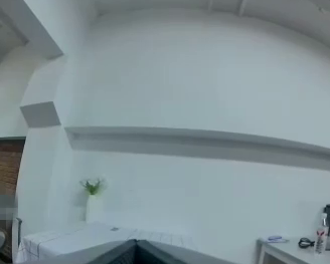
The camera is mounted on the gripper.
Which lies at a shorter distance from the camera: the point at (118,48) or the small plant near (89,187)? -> It looks like the small plant near (89,187) is nearer.
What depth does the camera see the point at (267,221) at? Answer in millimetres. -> 947 mm or so.
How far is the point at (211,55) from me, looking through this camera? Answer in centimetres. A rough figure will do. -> I'd estimate 135 cm.
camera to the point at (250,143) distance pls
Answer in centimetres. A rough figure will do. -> It's roughly 117 cm from the lens.
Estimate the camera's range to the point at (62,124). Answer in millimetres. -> The point at (62,124) sits about 1074 mm away.
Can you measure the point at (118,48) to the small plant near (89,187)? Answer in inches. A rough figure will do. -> About 52 in, straight-line.
